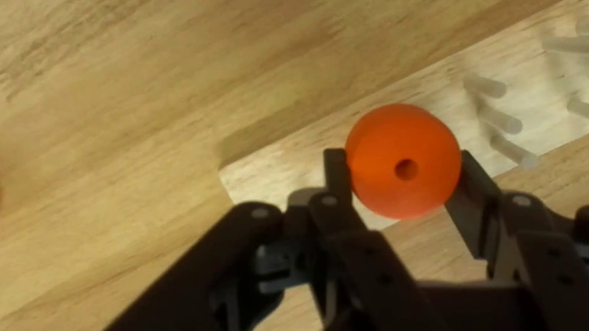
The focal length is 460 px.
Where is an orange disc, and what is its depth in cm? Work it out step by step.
Pixel: (403, 155)
Edge pixels: (394, 104), (415, 216)
Size in the image = √((415 − 394)² + (216 − 104)²) = 114 px
True size ≈ 3.8 cm
Depth = focal length × true size / size in the image = 460 × 3.8 / 114 = 15.3 cm
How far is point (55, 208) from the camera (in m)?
0.203
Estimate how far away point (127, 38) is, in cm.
18.9
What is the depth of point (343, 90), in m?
0.194
